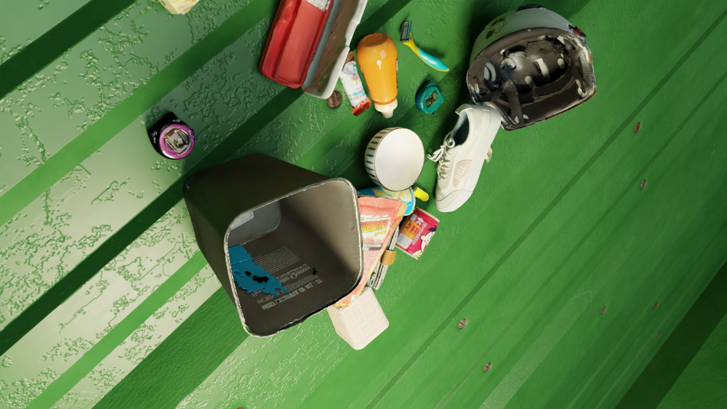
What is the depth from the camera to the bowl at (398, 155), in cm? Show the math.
Edges: (394, 127), (394, 191)
True size across the view ≈ 11.8 cm
Size in pixels = 191 − 127 = 64 px
Focal length ≈ 520 px
Depth = focal length × true size ÷ size in pixels = 520 × 11.8 ÷ 64 = 95.9 cm
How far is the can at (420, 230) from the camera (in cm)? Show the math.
Edges: (428, 212), (404, 252)
True size across the view ≈ 9.5 cm
Size in pixels = √((428 − 404)² + (252 − 212)²) = 47 px
Depth = focal length × true size ÷ size in pixels = 520 × 9.5 ÷ 47 = 105.1 cm
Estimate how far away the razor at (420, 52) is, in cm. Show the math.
Edges: (403, 21), (444, 71)
True size across the view ≈ 11.8 cm
Size in pixels = √((444 − 403)² + (71 − 21)²) = 65 px
Depth = focal length × true size ÷ size in pixels = 520 × 11.8 ÷ 65 = 94.4 cm
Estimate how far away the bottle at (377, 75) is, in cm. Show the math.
Edges: (383, 33), (384, 117)
True size across the view ≈ 14.4 cm
Size in pixels = √((384 − 383)² + (117 − 33)²) = 84 px
Depth = focal length × true size ÷ size in pixels = 520 × 14.4 ÷ 84 = 89.1 cm
